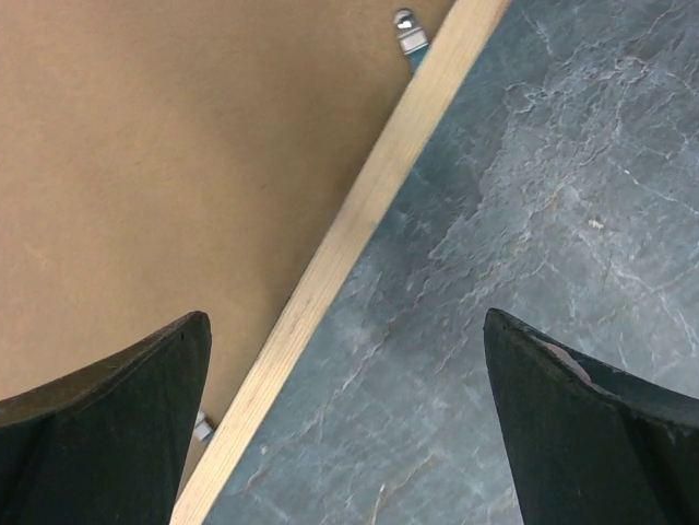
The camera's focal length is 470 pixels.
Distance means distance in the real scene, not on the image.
### Please estimate how far the point at (303,345) lies from the point at (383,432).
2.1 inches

### Please estimate how far the point at (419,48) lies from the point at (71,114).
5.7 inches

### Please estimate how far the point at (98,175) lies from the point at (255,260).
3.0 inches

### What is the distance between the camera and the point at (419,48)?
6.5 inches

### I'd like the distance from the camera to the point at (71,114).
7.7 inches

### Looking at this photo, what's the depth of the point at (323,280)?
7.3 inches

### what depth is the point at (383,432) at
8.0 inches

### Quick one: depth of the point at (255,260)?
7.7 inches

